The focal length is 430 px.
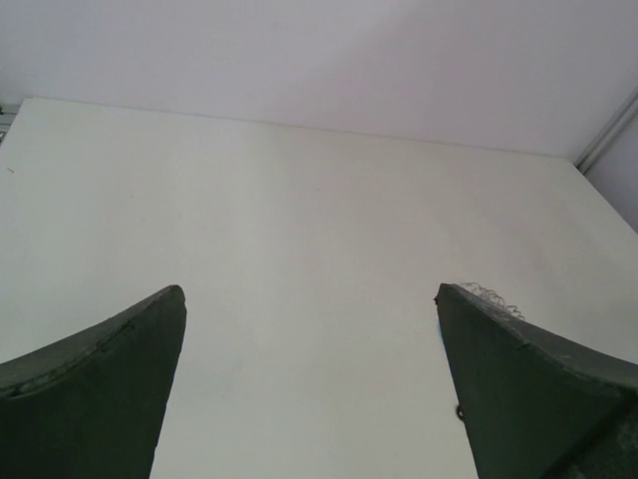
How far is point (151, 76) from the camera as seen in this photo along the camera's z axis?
669 millimetres

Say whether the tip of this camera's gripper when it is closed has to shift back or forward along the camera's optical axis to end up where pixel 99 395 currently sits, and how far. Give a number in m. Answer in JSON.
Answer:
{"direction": "back", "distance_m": 0.061}

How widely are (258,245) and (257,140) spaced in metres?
0.238

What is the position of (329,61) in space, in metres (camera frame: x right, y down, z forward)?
(0.017, -0.292, 0.707)

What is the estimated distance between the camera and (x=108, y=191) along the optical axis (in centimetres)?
56.5

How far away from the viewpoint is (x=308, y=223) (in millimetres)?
617

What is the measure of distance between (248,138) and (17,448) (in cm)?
69.4

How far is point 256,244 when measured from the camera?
0.564 metres

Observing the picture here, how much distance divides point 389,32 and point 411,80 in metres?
0.100

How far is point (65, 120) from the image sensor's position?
642 mm

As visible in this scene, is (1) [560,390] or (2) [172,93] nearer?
(1) [560,390]

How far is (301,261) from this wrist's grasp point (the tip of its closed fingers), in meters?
0.415

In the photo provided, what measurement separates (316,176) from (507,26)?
1.347 feet

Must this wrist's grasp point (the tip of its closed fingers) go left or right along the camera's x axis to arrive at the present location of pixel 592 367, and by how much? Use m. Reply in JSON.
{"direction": "right", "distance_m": 0.052}

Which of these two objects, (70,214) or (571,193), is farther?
(571,193)

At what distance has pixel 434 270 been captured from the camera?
61.3cm

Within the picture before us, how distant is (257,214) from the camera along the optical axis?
1.982 ft

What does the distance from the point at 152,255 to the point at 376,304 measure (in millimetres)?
281

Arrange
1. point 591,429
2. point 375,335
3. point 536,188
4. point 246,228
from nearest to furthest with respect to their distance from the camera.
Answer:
point 591,429 < point 375,335 < point 246,228 < point 536,188

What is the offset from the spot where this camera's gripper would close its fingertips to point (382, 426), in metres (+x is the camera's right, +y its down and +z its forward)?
(0.068, 0.174, 0.290)

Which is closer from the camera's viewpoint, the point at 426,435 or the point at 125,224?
the point at 426,435

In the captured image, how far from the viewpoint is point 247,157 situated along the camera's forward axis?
0.687 metres

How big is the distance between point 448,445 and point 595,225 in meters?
0.588

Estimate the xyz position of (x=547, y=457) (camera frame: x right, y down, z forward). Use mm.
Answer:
(43, 41, 80)

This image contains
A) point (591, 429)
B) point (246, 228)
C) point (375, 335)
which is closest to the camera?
point (591, 429)

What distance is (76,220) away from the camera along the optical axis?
0.522 m

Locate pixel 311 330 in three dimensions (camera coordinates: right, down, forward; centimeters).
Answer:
(-0.9, 10.5, 49.5)
